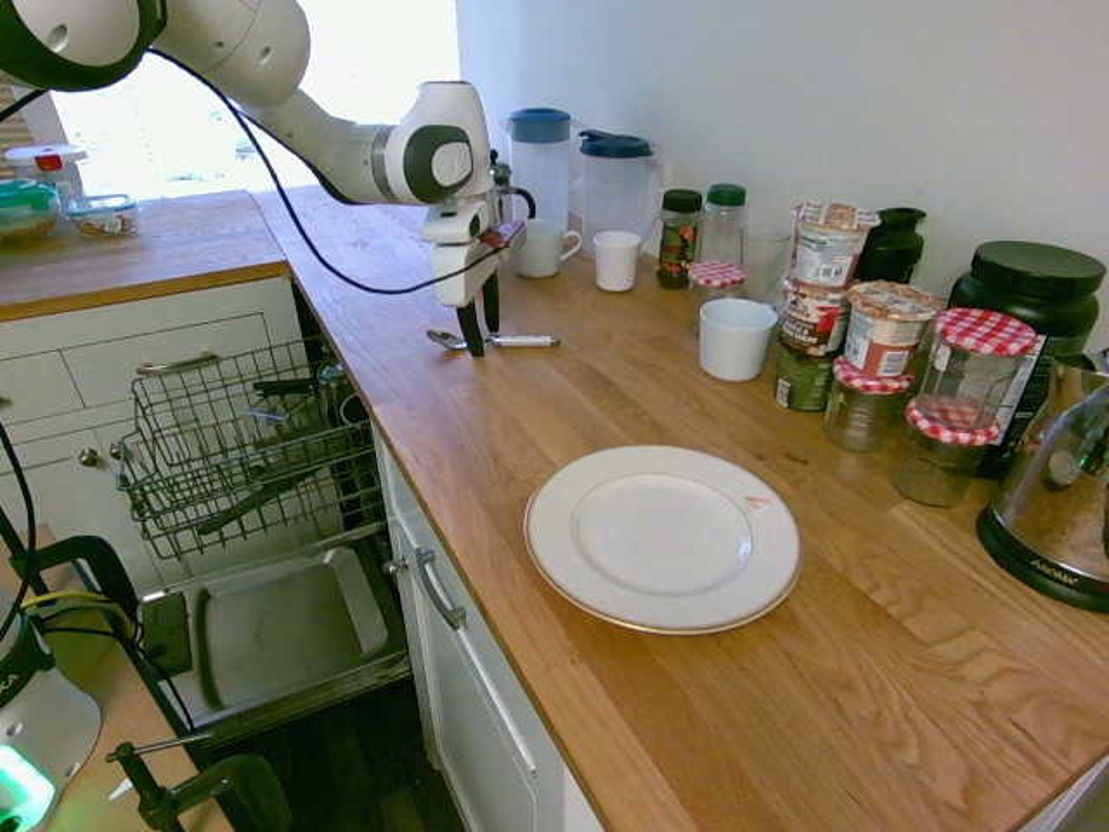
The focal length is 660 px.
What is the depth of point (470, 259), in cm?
86.4
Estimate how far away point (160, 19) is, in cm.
45.6
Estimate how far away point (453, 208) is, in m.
0.84
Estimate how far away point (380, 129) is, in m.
0.75
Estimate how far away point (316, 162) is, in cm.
76.0
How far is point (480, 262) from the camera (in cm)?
89.4
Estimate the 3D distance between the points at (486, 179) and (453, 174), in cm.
8.5
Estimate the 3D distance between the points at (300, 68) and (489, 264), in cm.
38.5
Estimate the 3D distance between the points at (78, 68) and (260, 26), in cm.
16.7
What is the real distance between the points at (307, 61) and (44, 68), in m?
0.23
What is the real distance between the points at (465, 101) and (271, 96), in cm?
26.4
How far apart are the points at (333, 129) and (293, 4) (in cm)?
21.4
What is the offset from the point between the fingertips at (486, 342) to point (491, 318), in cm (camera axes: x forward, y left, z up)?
2.3, -0.6, 3.9
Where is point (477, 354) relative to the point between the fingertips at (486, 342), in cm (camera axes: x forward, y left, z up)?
-4.1, 0.8, -2.2
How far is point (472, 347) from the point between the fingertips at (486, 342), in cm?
5.2
